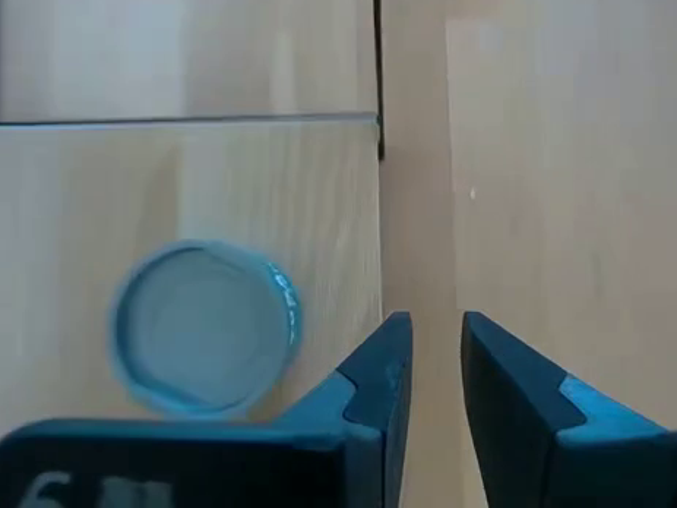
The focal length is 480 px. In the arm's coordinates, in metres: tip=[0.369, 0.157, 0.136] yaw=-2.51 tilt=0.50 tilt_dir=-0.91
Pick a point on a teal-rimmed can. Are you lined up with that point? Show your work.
Teal-rimmed can: at (203, 328)
Spot straight below the gripper: (415, 327)
Gap right in the image ≈ -0.083 m
Gap up in the image ≈ 0.000 m
Image right, in the arm's axes = (cos(yaw), sin(yaw)) = (cos(-2.51), sin(-2.51)) = (-0.807, -0.590)
Image up, in the arm's axes = (-sin(yaw), cos(yaw)) = (0.590, -0.807)
Move = gap right × image right + gap up × image up = -0.083 × (-0.807, -0.590) + 0.000 × (0.590, -0.807) = (0.067, 0.049) m
Goal = tip + move = (0.369, 0.157) + (0.067, 0.049) = (0.436, 0.206) m
Length of the move = √(0.067² + 0.049²) = 0.083 m
Lined up (within 0.02 m)? 0.083 ≥ 0.02, so no
